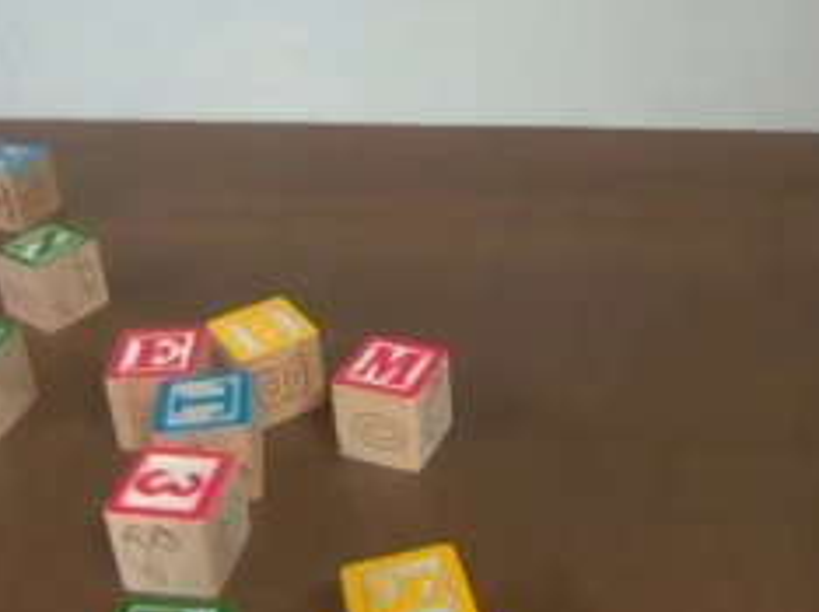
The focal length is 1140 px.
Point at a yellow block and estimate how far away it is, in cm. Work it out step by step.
Pixel: (411, 606)
Edges: (352, 611), (468, 586)
Apparent size = sqrt((468 - 352)^2 + (611 - 586)^2) = 119 px
Real size ≈ 3.0 cm
Depth = focal length * real size / apparent size = 1140 * 3.0 / 119 = 28.7 cm
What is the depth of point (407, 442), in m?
0.37
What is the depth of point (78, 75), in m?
0.64
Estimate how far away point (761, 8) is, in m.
0.59
